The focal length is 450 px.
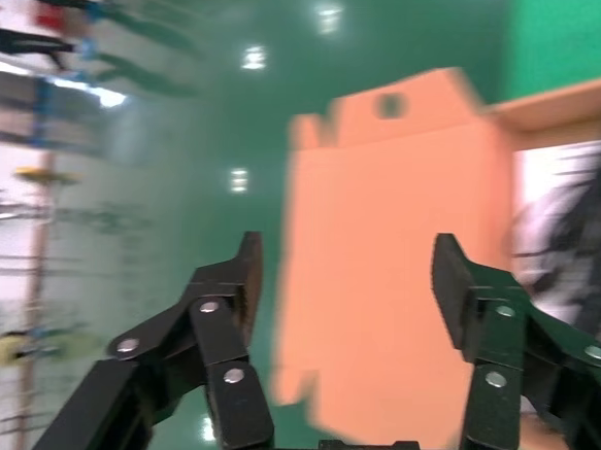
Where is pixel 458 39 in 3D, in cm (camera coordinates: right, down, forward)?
(13.7, -16.1, 38.4)

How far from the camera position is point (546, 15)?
32.4 cm

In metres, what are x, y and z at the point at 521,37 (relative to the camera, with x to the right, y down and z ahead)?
(0.170, -0.145, 0.339)

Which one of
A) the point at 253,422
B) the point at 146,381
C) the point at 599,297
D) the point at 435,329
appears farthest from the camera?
the point at 435,329

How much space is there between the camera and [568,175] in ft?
0.978

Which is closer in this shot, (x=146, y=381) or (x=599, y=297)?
(x=146, y=381)

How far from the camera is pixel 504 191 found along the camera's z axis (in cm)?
32.1

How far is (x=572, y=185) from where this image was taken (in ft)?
0.965

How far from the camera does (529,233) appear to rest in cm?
31.7

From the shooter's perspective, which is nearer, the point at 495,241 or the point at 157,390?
the point at 157,390

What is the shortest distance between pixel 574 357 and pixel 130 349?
102mm

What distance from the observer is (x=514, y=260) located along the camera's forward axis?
324 millimetres

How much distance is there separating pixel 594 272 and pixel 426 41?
0.826 feet

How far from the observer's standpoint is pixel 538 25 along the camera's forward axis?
328 mm

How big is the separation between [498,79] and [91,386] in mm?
357

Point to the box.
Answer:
[390, 262]

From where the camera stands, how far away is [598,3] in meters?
0.296

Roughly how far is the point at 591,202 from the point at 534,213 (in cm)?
4.3
